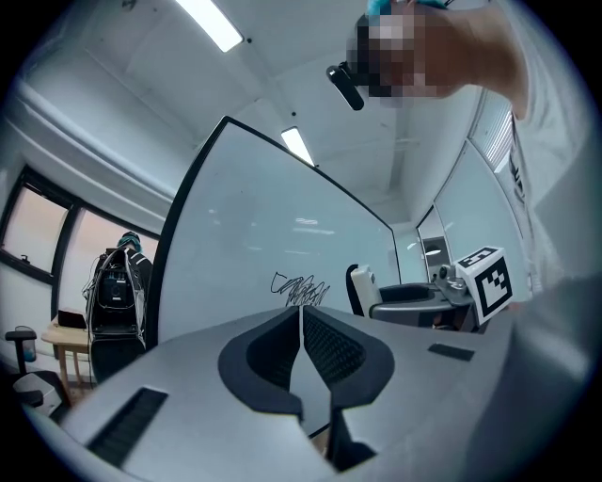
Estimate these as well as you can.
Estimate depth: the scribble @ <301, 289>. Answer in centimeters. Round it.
33
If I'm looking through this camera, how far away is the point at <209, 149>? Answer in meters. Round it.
0.26
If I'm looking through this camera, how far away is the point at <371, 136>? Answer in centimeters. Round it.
182
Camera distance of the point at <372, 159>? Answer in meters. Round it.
2.23
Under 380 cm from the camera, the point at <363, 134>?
Yes
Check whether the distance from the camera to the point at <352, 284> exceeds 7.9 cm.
Yes
